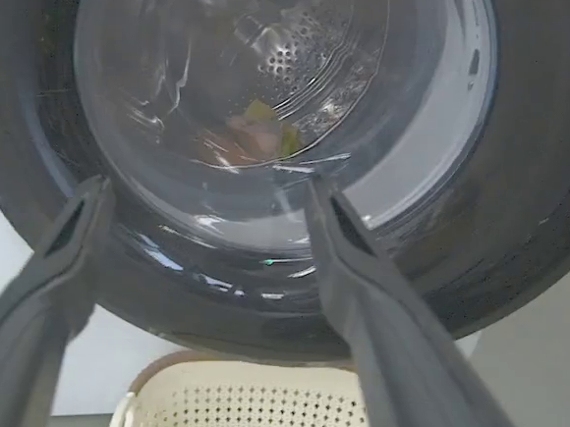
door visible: YES.
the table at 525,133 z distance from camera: Table not visible.
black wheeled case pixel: Not visible.
